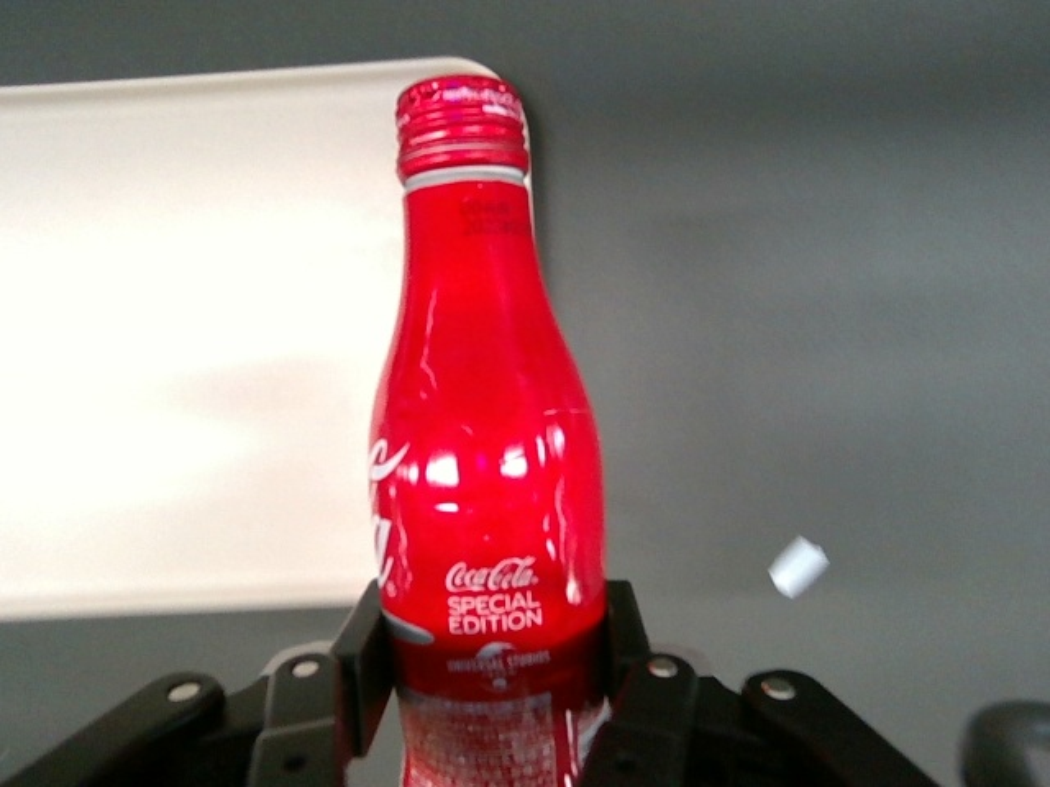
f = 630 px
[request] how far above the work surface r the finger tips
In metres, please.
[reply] 0.183m
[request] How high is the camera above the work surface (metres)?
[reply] 0.323m
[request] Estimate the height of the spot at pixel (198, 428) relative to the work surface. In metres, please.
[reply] 0.000m
